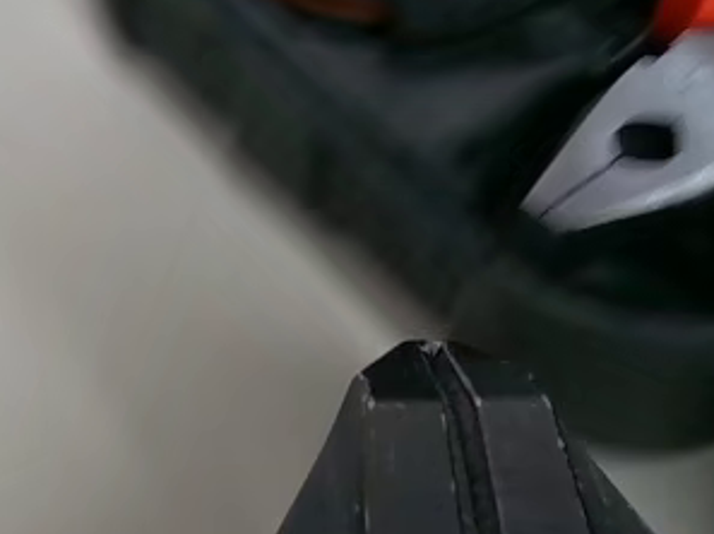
<question>please estimate depth for the spot at pixel (378, 232)</question>
<answer>11.1 cm.</answer>
<question>please estimate depth for the spot at pixel (3, 30)</question>
<answer>15.6 cm.</answer>
<question>please estimate depth for the spot at pixel (498, 354)</question>
<answer>10.5 cm.</answer>
<question>please estimate depth for the spot at pixel (289, 222)</question>
<answer>13.4 cm.</answer>
<question>please estimate depth for the spot at pixel (143, 248)</question>
<answer>12.7 cm.</answer>
<question>please estimate depth for the spot at pixel (712, 131)</question>
<answer>11.8 cm.</answer>
<question>How much distance lies between the spot at pixel (143, 248) and the spot at pixel (3, 30), point to point?</question>
<answer>5.4 cm.</answer>
